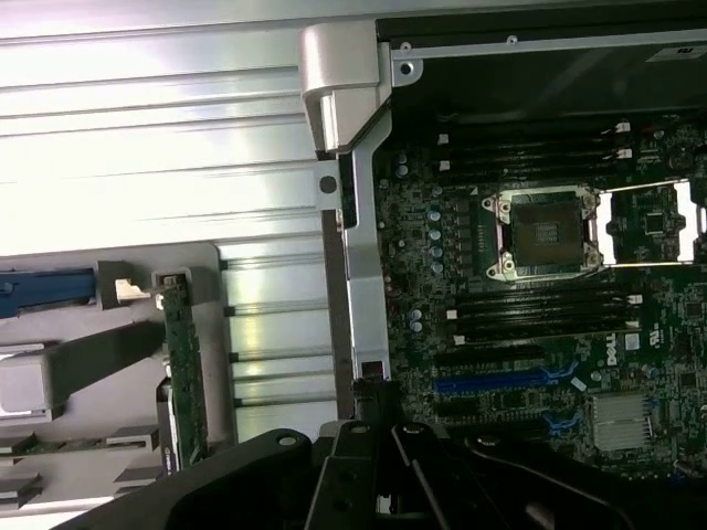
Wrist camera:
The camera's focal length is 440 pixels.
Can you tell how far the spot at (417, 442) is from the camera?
10.5 centimetres
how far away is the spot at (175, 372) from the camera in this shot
29.1 centimetres
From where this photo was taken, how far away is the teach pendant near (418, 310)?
not found
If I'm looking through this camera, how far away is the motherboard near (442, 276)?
35.5 centimetres
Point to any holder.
(212, 353)
